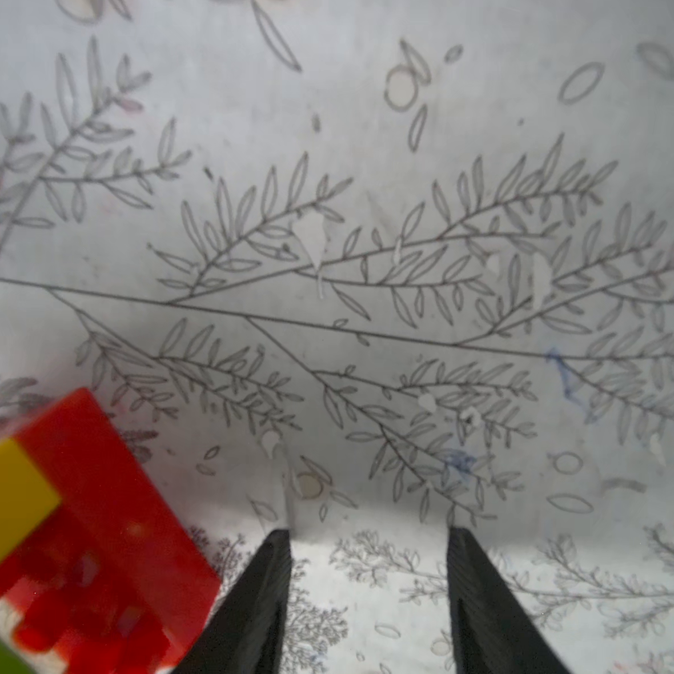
(1) where's the red brick at pixel (93,524) from the tool tip, lateral vertical and depth
Options: left 6 cm; up 2 cm; back 1 cm | right 6 cm; up 2 cm; back 1 cm
Solution: left 6 cm; up 2 cm; back 1 cm
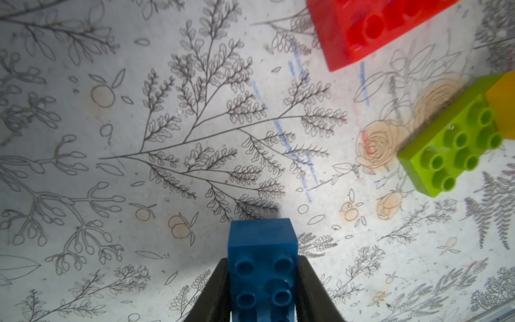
(2) where's the blue brick at pixel (262,242) from the tool tip, lateral vertical and depth
Options: right 0 cm; down 2 cm; back 1 cm | right 0 cm; up 2 cm; back 1 cm
Solution: right 0 cm; up 2 cm; back 1 cm
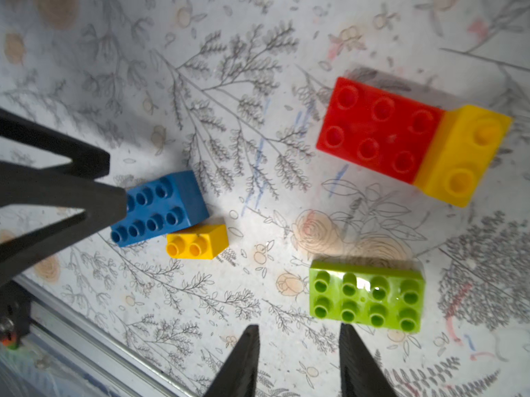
(3) where's the red brick at pixel (375,131) from the tool tip, lateral vertical and depth
Options: left 3 cm; up 7 cm; forward 4 cm | right 3 cm; up 7 cm; forward 4 cm | right 3 cm; down 7 cm; forward 4 cm | left 3 cm; down 7 cm; forward 4 cm
Solution: right 3 cm; up 7 cm; forward 4 cm
